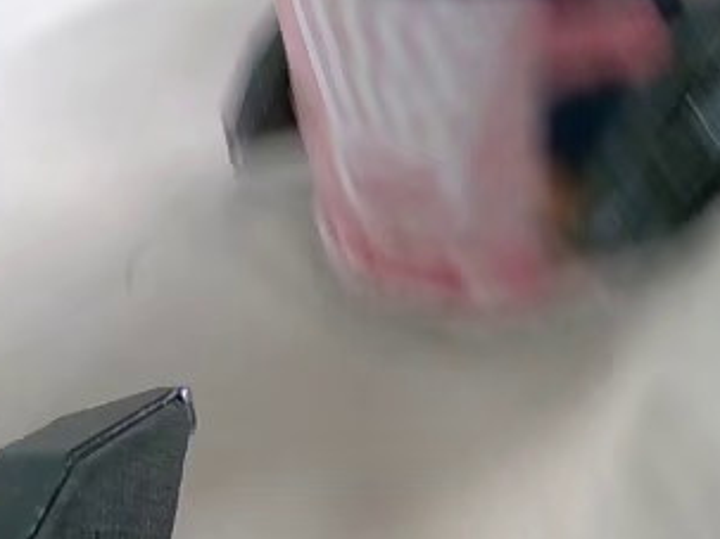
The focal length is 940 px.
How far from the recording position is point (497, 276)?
13.6 cm

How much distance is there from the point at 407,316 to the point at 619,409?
0.139ft

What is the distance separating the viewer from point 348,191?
137 mm

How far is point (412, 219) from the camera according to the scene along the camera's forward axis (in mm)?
132

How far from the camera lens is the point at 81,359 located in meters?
0.17

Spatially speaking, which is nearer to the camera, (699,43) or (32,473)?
(32,473)

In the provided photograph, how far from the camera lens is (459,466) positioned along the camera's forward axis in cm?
14.1

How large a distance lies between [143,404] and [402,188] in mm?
49

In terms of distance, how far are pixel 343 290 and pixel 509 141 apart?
0.213ft

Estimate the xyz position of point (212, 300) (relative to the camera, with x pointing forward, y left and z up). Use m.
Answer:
(0.180, 0.027, -0.006)

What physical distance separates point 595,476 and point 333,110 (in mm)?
65

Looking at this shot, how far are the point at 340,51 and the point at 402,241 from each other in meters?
0.03

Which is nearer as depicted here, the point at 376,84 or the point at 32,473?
the point at 32,473

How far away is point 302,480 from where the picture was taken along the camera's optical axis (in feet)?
0.47

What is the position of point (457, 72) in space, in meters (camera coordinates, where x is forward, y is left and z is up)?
(0.116, -0.012, 0.024)

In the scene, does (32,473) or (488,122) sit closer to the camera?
(32,473)

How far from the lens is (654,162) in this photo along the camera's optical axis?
112 mm

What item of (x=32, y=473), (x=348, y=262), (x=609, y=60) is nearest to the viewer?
(x=32, y=473)

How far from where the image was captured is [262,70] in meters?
0.17

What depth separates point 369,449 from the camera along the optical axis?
0.478ft

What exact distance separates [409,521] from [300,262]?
2.59 inches

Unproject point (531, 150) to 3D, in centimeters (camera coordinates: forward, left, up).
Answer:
(11.8, -2.2, 1.5)

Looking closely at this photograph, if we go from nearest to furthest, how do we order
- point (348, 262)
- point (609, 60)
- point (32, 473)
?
point (32, 473) < point (609, 60) < point (348, 262)
